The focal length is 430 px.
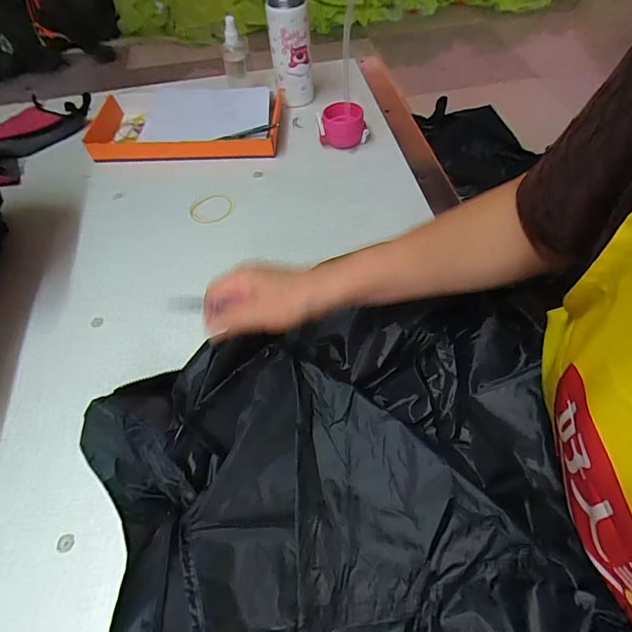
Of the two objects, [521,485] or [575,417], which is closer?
[575,417]

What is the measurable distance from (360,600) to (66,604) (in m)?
0.244

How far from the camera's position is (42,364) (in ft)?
1.661

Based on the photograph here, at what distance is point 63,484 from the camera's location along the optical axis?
42.7 cm

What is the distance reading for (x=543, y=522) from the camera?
1.238ft

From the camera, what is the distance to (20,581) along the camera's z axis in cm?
38.4

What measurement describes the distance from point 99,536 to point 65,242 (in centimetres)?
41.4

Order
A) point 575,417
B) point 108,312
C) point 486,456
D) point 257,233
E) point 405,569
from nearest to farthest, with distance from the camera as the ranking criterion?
point 575,417
point 405,569
point 486,456
point 108,312
point 257,233

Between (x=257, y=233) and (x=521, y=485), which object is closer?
(x=521, y=485)

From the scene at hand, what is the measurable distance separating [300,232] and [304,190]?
73 millimetres

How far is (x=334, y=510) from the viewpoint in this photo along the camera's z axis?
37.2 centimetres

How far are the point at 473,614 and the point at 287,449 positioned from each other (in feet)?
0.619

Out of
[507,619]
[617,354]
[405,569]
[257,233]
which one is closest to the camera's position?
[617,354]

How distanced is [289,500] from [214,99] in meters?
0.662

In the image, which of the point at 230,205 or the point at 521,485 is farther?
the point at 230,205

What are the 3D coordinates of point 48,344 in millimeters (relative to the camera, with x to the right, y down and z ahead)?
(-318, 33, 522)

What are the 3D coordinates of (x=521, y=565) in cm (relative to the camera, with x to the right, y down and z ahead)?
(15.1, 18.2, 31.8)

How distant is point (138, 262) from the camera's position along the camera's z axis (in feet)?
1.917

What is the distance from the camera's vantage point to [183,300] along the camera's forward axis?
0.552 meters

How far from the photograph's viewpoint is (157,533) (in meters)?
0.377

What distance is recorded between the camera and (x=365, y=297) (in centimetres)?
37.7

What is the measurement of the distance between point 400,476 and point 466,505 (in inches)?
2.25

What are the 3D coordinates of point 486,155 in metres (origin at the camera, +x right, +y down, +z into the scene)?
(0.477, -0.450, 1.183)
